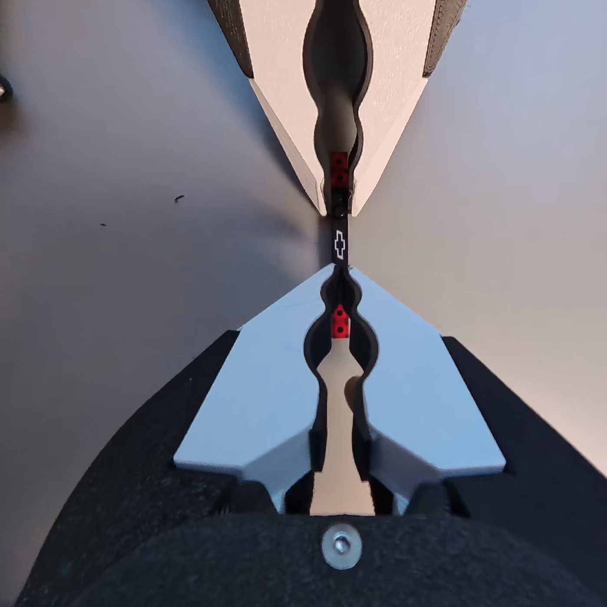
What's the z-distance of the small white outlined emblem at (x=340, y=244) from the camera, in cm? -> about 16.4 cm
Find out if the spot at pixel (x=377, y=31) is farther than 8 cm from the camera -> yes
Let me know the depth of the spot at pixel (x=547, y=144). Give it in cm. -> about 16.5 cm
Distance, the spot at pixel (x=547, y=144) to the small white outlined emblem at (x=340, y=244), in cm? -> about 12.0 cm
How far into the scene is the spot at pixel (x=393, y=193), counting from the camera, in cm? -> about 17.1 cm
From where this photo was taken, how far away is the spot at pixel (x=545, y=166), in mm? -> about 164 mm
